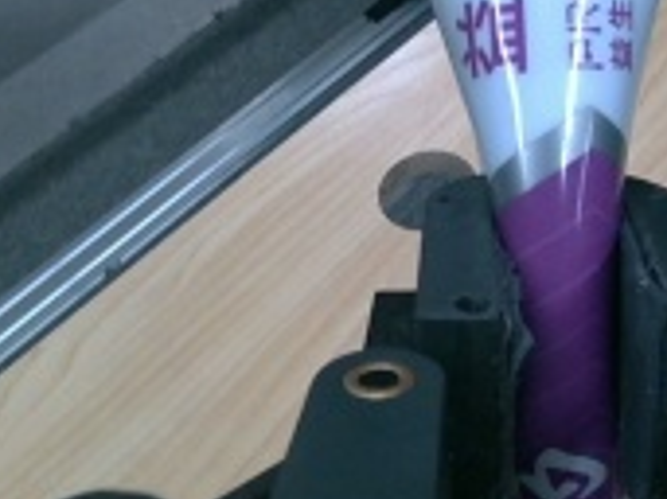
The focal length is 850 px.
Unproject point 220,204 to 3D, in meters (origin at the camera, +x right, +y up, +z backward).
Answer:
(-0.055, 0.023, -0.441)

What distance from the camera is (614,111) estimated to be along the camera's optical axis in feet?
0.302

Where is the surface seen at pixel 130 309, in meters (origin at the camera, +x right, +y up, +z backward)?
(-0.092, -0.027, -0.417)

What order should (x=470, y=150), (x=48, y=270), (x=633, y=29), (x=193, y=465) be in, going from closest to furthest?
(x=633, y=29), (x=193, y=465), (x=470, y=150), (x=48, y=270)

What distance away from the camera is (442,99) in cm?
44.3

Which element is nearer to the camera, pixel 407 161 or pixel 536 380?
pixel 536 380

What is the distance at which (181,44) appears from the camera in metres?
1.478

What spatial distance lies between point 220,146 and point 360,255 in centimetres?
97.3

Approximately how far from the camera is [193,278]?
0.419 m

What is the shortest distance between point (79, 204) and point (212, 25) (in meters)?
0.387

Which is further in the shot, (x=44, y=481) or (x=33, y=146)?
(x=33, y=146)

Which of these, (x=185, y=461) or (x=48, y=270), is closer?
(x=185, y=461)

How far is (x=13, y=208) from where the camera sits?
1.371m

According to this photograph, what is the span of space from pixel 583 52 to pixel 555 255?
2.3 centimetres

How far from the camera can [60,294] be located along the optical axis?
4.107 feet

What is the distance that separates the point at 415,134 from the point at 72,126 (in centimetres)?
111.4

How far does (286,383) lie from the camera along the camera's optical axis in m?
0.373

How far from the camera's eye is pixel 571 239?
91 millimetres

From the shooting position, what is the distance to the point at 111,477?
37.1cm

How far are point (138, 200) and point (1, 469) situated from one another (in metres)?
0.956

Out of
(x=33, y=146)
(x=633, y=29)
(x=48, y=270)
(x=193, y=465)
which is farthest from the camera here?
(x=33, y=146)

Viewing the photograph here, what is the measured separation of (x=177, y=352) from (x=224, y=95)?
1.059m

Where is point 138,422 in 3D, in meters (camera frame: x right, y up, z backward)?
(-0.081, -0.073, -0.383)
